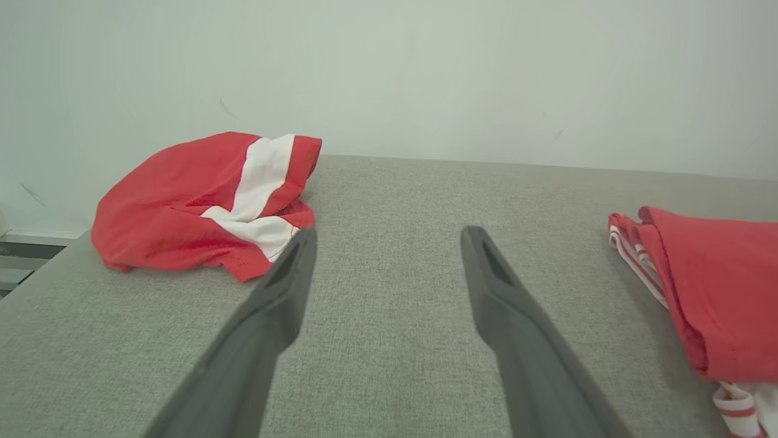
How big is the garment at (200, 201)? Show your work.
Real size ≈ 19.3 cm
Edge pixels: (106, 194), (312, 211)
Size in the image = √((312 − 106)² + (211 − 194)²) = 207 px
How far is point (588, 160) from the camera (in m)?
0.64
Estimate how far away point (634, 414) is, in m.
0.19
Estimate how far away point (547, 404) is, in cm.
6.4
